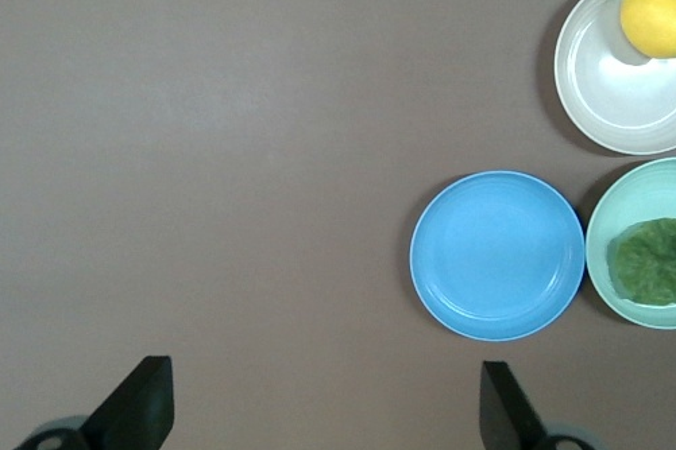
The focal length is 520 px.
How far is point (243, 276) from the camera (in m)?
0.62
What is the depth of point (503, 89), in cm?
59.0
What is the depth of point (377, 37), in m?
0.59
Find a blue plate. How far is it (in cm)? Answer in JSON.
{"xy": [497, 255], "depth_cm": 60.7}
